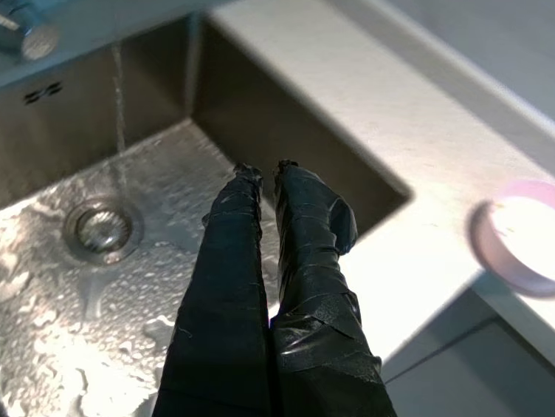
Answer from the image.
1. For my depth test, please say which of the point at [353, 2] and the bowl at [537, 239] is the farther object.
the point at [353, 2]
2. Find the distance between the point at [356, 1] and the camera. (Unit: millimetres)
689 mm
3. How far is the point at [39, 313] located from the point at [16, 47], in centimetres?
33.1 cm
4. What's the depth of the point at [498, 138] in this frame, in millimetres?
632 mm
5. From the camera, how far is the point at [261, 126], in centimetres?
69.1 cm
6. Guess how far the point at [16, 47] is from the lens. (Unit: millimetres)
532 mm
